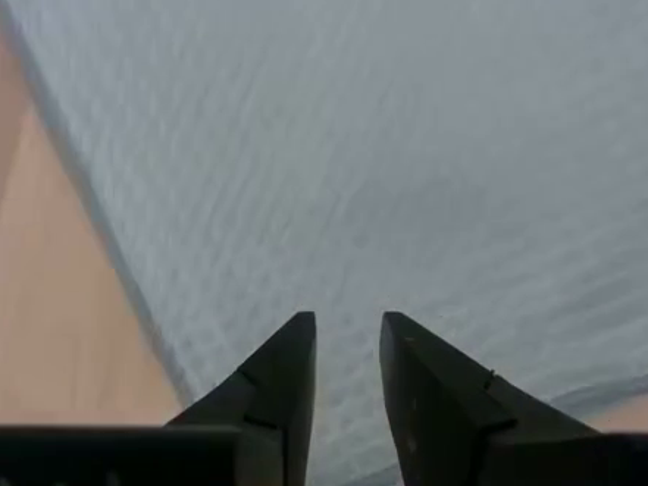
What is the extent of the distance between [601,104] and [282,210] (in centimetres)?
9.9

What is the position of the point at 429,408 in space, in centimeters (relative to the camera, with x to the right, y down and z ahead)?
(1.6, 2.5, 7.2)

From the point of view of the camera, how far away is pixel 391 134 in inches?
5.61

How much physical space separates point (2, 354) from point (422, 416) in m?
0.136

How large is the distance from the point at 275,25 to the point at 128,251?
8.2cm

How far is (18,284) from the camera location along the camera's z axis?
0.474ft

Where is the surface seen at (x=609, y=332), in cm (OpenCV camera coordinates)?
(8.4, 2.6, 14.1)

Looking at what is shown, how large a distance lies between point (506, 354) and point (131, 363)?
0.373ft

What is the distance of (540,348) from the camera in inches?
5.57

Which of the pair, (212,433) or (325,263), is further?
(325,263)

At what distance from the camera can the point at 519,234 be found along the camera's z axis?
5.60 inches

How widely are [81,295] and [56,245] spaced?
0.017 metres

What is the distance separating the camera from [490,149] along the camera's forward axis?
142 mm

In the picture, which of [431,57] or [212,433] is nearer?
[212,433]

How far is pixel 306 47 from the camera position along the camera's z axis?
5.69 inches

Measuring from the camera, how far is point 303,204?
0.144 metres

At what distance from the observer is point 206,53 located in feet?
0.475

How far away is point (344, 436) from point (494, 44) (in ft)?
0.409

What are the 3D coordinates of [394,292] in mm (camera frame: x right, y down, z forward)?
(21, 15, 142)

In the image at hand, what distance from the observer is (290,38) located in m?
0.145
